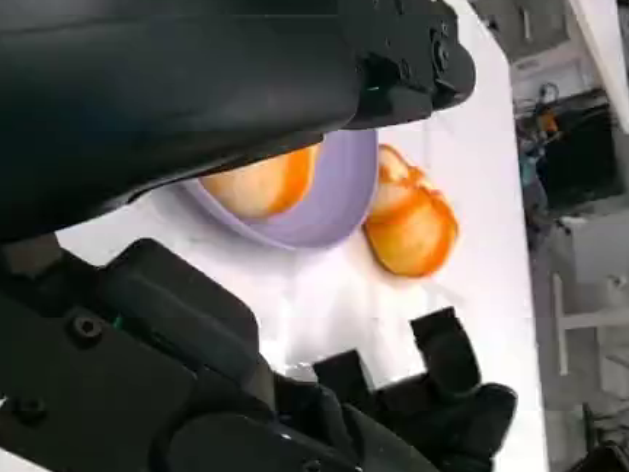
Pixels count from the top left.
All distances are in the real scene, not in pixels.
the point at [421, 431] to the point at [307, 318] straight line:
104 millimeters.
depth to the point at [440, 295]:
496 millimeters.
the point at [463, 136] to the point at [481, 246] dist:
128 millimeters.
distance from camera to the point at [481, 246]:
599 millimeters.
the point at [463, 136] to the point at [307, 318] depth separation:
283 millimeters.
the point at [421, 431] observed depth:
277 millimeters.
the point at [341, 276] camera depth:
389 millimeters.
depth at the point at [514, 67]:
1438 millimeters.
